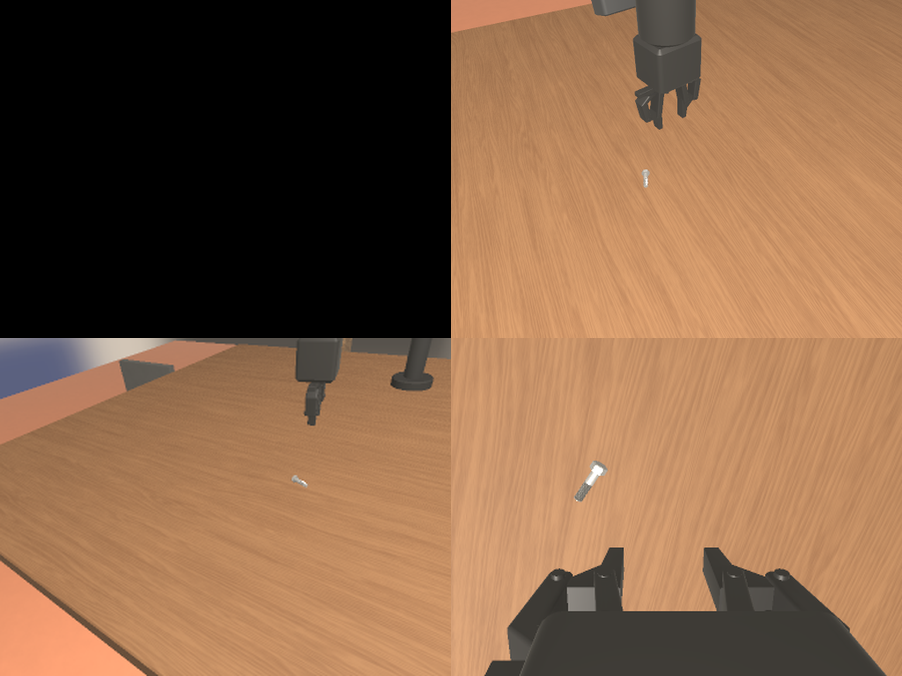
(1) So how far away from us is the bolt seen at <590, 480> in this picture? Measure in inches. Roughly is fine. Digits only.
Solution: 8
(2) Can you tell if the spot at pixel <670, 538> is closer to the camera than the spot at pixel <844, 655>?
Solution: No
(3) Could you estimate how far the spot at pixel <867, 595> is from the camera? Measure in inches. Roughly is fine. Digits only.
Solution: 10
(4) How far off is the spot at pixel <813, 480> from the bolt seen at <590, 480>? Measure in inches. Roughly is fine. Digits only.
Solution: 5
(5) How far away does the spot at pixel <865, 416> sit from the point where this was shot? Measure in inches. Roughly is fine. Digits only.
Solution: 8
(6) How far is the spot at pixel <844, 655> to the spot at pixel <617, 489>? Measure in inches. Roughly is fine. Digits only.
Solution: 7
